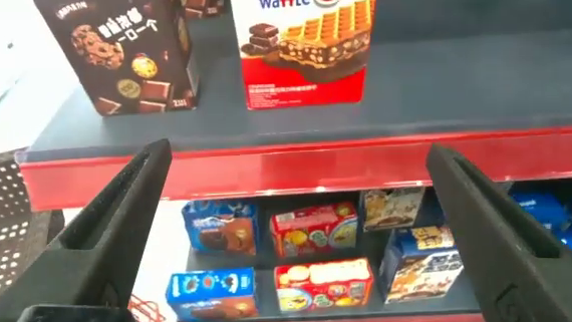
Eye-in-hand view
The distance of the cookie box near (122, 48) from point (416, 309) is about 55 cm.
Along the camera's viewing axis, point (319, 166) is 26 cm out.
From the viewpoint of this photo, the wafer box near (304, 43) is 23 cm away.
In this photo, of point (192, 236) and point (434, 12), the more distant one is point (192, 236).
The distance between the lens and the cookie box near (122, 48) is 24 cm.
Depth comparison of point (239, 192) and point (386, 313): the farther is point (386, 313).
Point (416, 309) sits 53 cm from the camera.
